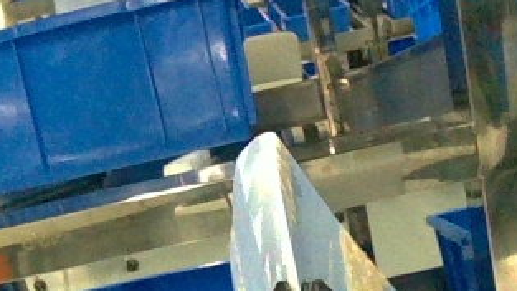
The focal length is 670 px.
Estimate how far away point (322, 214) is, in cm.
14.1
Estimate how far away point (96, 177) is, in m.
0.752
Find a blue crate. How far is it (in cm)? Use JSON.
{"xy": [114, 85], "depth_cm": 72.5}
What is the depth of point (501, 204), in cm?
42.5
